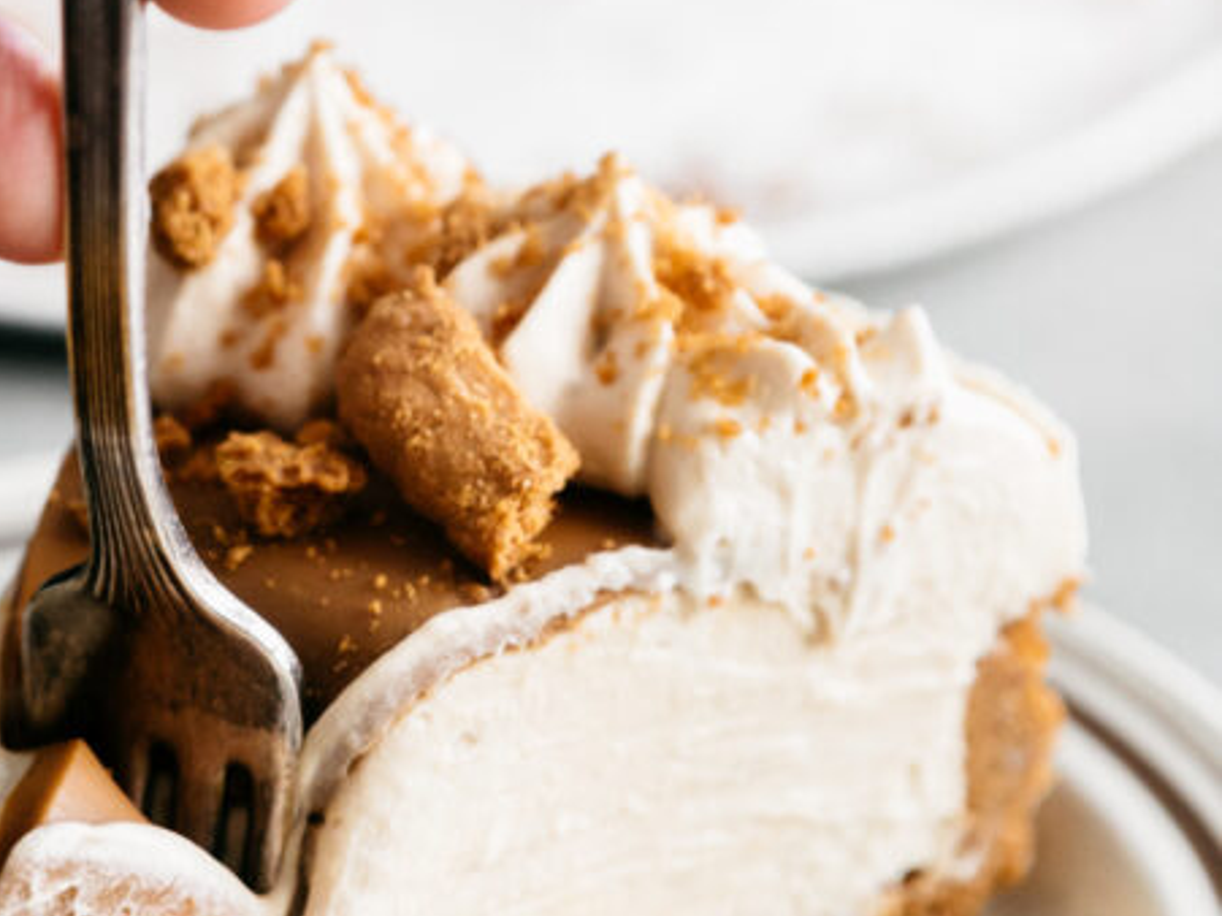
Query: What's the camera depth reading for point x=941, y=608? (in cm) Digits only.
Result: 32.8
Query: Determine whether the dessert located at x=499, y=727 is positioned at a distance of less than 40 centimetres from the camera. (yes/no)
Result: Yes
Query: How far off is point x=209, y=849 from whoever took this picture? (in cm) Digits only.
Result: 30.4
Query: From where this photo was taken, how far away is the crushed cookie piece located at x=451, y=426? (in cm) Digits only.
Result: 30.9
Query: Need depth of the caramel topping located at x=323, y=575 from the camera. (in cm) Digits only.
Result: 30.8
